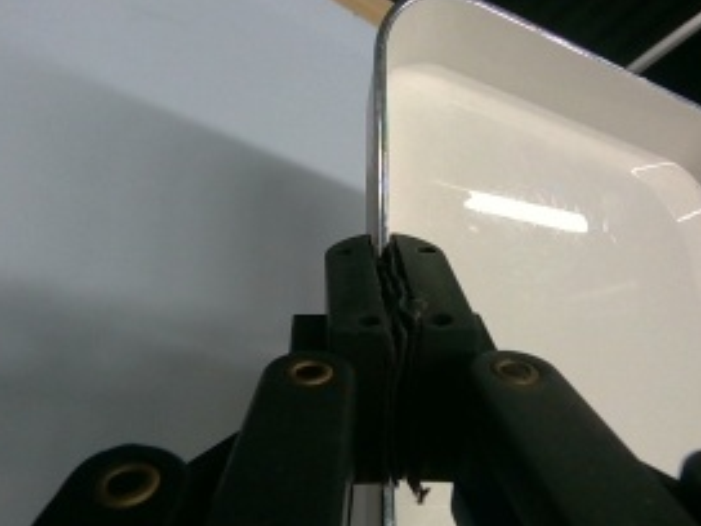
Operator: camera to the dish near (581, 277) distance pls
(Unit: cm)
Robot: around 20.0 centimeters
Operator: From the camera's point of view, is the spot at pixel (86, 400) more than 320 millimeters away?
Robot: no
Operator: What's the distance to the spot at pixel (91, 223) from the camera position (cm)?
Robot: around 17.8 centimeters
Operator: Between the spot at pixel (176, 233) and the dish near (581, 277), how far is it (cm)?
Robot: around 14.4 centimeters
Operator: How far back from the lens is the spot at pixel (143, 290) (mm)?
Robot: around 177 millimeters
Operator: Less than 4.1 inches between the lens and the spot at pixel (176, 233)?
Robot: no
